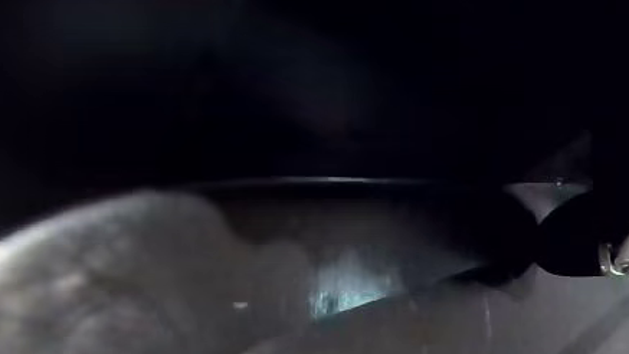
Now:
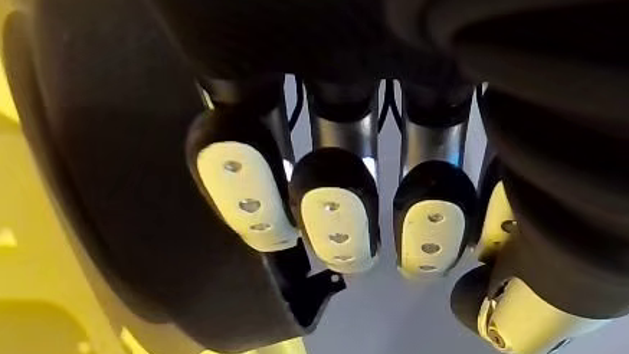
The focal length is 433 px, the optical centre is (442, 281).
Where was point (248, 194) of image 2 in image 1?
moved
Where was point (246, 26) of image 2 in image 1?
moved
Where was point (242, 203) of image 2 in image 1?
moved
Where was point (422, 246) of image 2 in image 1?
moved
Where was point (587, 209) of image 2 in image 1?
on the gripper
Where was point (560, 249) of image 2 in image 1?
on the gripper
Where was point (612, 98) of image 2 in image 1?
on the gripper
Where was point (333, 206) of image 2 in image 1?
moved
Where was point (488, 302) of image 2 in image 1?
on the gripper
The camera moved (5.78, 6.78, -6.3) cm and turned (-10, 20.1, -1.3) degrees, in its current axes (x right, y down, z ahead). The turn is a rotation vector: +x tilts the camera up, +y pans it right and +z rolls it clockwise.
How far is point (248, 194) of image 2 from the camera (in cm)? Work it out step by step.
In image 1: it moved, so can't triangulate
Estimated depth ≈ 9.7 cm
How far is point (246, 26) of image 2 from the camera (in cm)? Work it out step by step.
In image 1: it moved, so can't triangulate
Estimated depth ≈ 6.8 cm
